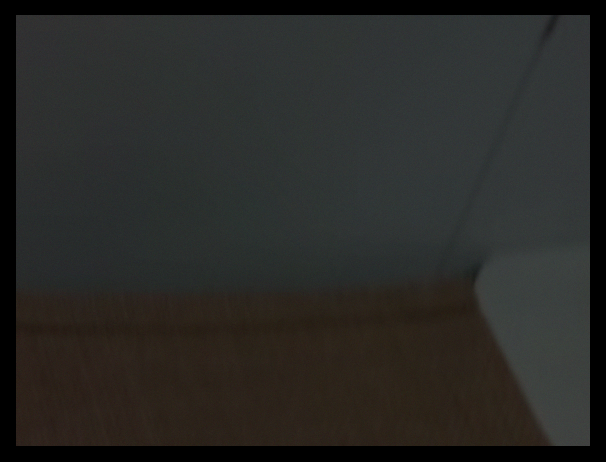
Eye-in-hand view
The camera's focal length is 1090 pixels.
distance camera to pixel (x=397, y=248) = 483 mm.
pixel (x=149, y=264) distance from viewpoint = 412 mm.
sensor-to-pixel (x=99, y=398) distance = 317 mm.
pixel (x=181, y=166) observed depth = 387 mm.
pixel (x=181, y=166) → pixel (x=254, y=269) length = 73 mm.
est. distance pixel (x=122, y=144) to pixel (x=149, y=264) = 63 mm.
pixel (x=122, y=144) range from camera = 366 mm.
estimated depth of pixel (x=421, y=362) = 374 mm.
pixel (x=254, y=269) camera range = 443 mm.
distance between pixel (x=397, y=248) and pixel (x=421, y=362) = 116 mm.
